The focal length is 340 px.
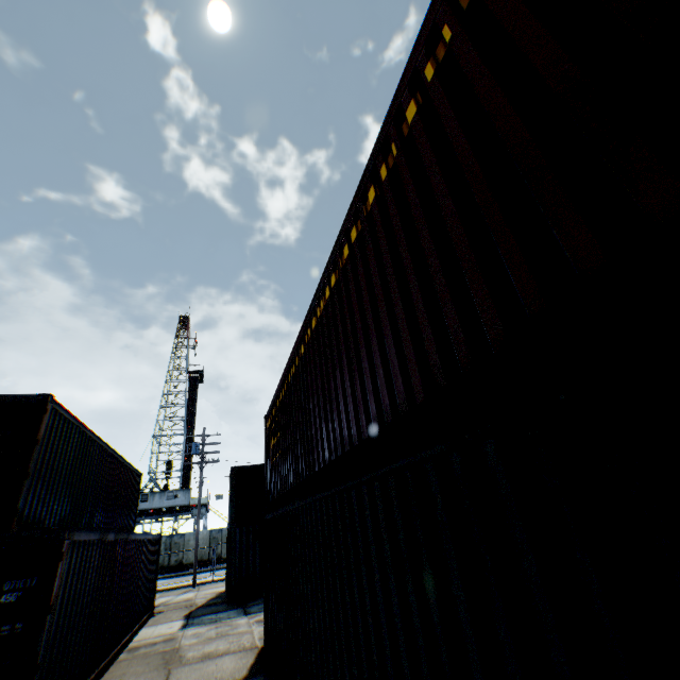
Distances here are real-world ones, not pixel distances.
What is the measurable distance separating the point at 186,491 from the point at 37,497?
37.4 metres

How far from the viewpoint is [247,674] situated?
700 cm

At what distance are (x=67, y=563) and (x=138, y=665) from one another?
4.77m

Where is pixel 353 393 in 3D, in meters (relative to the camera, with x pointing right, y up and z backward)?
(0.16, -0.63, -4.02)

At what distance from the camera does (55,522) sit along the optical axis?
8680mm

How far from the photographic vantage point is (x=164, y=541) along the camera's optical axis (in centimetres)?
3469

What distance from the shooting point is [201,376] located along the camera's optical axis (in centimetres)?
5381

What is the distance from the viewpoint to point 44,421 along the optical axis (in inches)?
307

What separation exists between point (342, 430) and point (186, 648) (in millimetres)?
9653

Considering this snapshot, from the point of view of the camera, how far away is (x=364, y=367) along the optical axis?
3.67 m

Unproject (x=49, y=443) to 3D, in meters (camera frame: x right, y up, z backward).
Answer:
(-7.01, -2.50, -8.20)

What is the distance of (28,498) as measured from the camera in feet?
24.3

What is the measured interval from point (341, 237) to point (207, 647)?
11.1 meters

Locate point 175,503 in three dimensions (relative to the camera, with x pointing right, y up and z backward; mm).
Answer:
(-19071, -18948, -39500)

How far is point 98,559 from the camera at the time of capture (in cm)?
759

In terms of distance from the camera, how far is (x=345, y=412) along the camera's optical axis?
13.8 feet

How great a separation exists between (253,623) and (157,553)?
22.6 ft
